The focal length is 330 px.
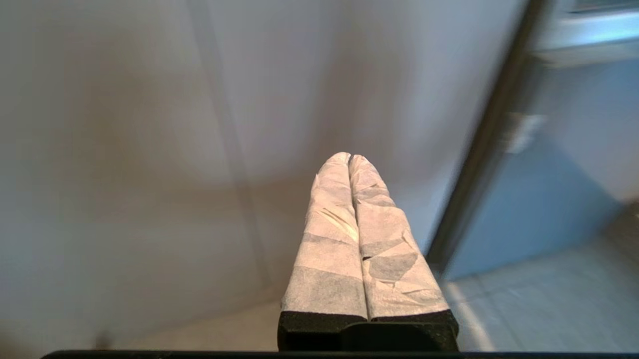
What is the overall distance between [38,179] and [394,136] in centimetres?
67.8

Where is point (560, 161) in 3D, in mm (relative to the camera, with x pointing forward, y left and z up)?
(776, -576, 50)

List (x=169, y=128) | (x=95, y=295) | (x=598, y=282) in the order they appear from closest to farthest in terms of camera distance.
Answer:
(x=169, y=128), (x=95, y=295), (x=598, y=282)

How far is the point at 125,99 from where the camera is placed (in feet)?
1.65

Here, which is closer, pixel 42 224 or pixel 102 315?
pixel 42 224

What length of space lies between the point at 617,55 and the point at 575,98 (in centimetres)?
8.9

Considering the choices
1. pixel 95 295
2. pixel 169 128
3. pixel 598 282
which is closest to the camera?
pixel 169 128

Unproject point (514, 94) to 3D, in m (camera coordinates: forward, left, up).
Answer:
(0.682, -0.408, 0.187)

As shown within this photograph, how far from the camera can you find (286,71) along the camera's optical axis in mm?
541

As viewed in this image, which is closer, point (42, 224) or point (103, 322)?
point (42, 224)

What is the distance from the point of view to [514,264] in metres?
1.20

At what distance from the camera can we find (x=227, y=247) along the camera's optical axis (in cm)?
83.7

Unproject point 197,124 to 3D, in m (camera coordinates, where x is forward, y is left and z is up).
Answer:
(0.567, 0.218, 0.102)

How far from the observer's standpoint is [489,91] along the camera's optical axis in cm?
68.7

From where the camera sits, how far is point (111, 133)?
53.5 cm

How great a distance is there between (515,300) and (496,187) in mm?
555

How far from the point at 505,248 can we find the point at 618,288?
463 mm

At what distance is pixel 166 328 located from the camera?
3.364 ft

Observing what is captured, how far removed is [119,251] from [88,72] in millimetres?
442

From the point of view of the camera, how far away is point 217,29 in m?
0.47

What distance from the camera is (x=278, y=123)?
1.998ft

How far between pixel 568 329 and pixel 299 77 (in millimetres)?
1166

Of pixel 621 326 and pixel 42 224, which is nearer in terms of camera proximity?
pixel 42 224
